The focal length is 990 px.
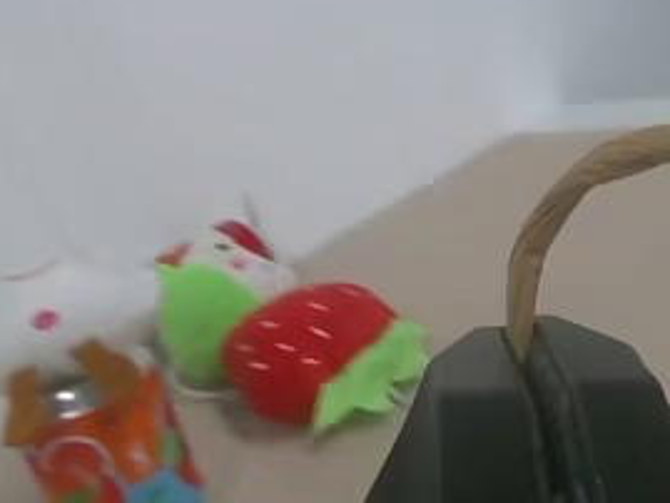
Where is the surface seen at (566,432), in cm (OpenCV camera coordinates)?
(1.7, 1.3, 6.9)

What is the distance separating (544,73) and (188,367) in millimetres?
528

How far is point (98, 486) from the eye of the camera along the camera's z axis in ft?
1.358

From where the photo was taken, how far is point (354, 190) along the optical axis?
0.800 metres

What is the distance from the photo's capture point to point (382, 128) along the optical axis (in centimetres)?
81.7

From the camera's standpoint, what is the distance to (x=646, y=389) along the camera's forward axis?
2.90 inches

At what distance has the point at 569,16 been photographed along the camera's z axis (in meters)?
0.967

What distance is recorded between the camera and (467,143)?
879 mm

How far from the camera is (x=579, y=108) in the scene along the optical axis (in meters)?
0.937

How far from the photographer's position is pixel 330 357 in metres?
0.490

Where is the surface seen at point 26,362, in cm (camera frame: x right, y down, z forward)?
(-12.4, 4.5, 40.7)

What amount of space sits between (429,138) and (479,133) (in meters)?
0.065

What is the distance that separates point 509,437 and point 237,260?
52.9 cm

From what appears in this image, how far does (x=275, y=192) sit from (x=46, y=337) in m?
0.357

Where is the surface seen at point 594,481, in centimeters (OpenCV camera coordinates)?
(1.7, 1.5, 6.4)

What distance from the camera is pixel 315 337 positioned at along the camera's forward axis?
1.624 feet
